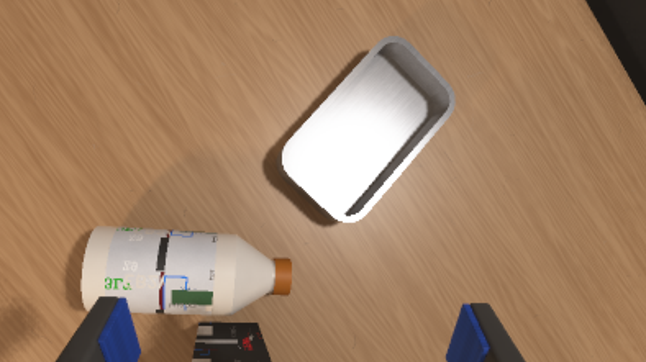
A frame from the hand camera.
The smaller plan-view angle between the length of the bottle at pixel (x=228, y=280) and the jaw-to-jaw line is 3°.
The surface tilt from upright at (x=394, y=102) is 90°.
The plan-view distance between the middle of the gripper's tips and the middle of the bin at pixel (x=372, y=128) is 15 centimeters.
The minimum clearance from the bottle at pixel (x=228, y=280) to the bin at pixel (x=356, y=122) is 5 centimeters.
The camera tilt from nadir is 15°.
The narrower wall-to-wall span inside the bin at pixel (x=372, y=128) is 8 centimeters.
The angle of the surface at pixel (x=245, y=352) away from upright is 0°.
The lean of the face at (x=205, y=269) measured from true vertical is 77°.
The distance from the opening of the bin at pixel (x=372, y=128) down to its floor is 3 centimeters.
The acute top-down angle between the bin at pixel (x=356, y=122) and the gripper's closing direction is 49°.
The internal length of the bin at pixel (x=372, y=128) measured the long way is 15 centimeters.
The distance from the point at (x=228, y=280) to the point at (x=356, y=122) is 19 centimeters.
